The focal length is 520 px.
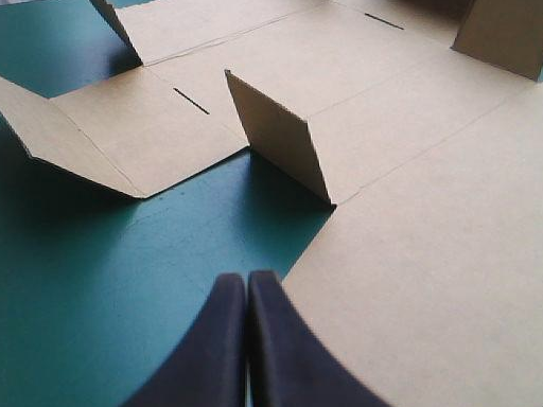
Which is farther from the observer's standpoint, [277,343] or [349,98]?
[349,98]

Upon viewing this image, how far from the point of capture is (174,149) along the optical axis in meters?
0.437

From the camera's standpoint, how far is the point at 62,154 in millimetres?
359

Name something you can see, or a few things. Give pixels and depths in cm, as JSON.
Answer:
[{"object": "box", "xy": [415, 210], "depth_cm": 38.7}]

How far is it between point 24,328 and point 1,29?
446 millimetres

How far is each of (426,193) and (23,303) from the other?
28.8cm

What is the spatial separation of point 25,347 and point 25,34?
432 millimetres

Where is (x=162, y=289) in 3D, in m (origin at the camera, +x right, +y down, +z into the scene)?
(-0.069, 0.055, 0.331)

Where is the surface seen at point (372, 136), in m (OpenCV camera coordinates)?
(0.087, -0.058, 0.454)

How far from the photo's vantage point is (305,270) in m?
0.345

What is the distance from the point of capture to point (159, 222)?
375mm

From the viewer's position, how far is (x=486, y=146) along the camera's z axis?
17.46 inches

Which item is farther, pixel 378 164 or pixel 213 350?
pixel 378 164

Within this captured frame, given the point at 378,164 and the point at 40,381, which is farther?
the point at 378,164

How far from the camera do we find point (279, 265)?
34.7 centimetres

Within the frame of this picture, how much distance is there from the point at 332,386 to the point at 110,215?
0.329 metres

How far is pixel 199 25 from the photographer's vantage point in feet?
2.018

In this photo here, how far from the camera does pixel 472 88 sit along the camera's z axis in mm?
511
